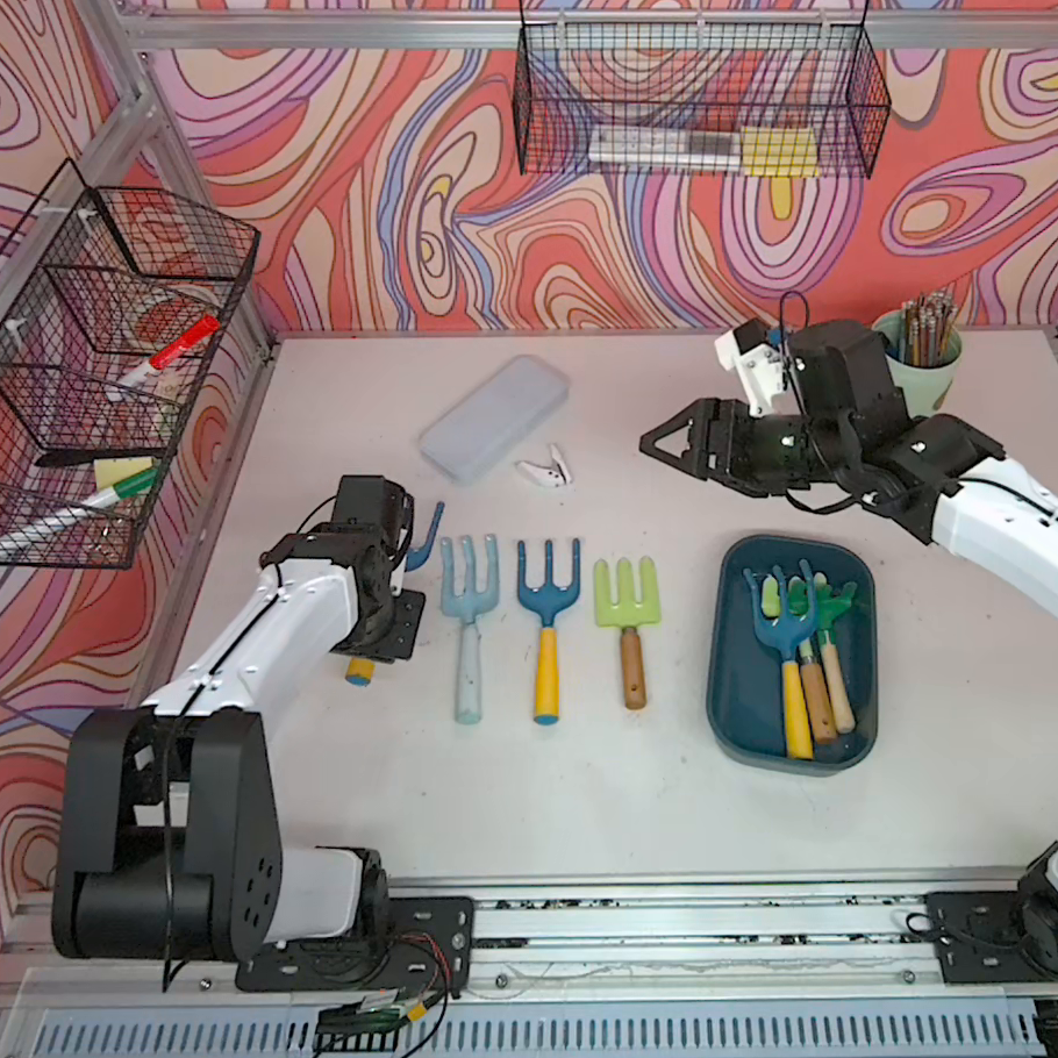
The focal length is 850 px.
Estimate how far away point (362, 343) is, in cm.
126.4
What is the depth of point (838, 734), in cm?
85.5
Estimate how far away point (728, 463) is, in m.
0.68
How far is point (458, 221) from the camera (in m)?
1.13
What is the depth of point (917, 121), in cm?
103.3
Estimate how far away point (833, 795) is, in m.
0.84
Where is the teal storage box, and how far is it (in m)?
(745, 712), 0.870 m
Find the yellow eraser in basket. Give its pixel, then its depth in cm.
(783, 143), 92.6 cm
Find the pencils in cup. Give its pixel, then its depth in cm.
(928, 319), 99.5 cm
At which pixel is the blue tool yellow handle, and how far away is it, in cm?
(786, 631), 92.6 cm
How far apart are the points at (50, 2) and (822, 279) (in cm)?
94.1
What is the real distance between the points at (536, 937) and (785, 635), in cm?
37.6
